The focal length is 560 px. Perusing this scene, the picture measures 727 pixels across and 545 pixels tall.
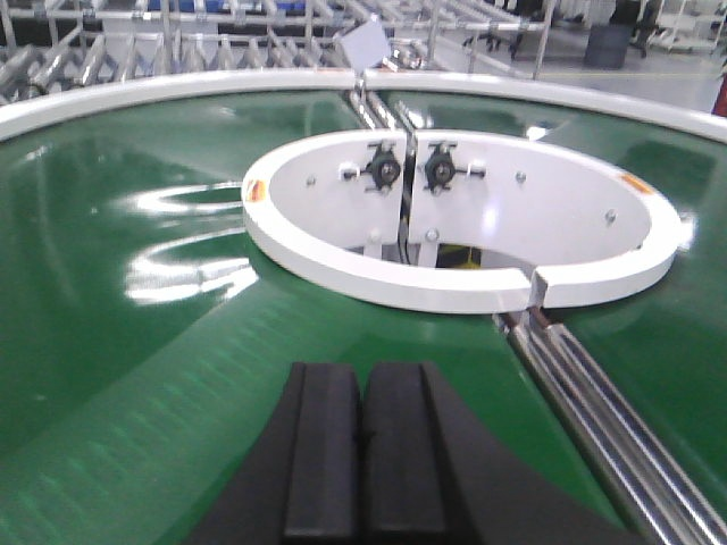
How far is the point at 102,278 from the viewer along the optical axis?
2.137ft

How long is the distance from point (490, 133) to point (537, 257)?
319mm

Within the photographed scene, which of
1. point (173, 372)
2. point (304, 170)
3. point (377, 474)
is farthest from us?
point (304, 170)

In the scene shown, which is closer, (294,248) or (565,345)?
(565,345)

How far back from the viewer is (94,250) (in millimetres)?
706

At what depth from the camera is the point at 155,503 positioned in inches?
15.96

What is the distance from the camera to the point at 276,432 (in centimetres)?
10.0

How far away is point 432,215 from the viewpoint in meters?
1.138

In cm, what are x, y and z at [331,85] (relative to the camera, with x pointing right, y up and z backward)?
(-8.3, 44.7, -149.0)

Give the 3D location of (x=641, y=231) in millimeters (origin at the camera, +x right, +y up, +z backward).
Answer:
(395, 33, -802)

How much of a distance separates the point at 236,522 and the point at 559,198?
1026 millimetres

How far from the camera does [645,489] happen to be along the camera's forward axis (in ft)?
1.439

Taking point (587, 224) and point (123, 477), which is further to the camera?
point (587, 224)

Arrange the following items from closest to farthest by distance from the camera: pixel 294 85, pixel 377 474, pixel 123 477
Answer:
1. pixel 377 474
2. pixel 123 477
3. pixel 294 85

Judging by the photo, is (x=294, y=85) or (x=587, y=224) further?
(x=294, y=85)

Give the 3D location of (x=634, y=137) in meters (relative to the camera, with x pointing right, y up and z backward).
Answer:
(0.604, 0.259, -1.258)

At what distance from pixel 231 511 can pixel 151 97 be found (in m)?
1.346

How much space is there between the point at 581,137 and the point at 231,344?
0.974 metres

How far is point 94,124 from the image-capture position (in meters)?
1.135

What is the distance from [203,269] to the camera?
68.0 centimetres

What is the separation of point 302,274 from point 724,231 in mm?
657

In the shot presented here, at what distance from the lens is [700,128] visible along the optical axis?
129.4 cm

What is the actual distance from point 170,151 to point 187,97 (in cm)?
37.6
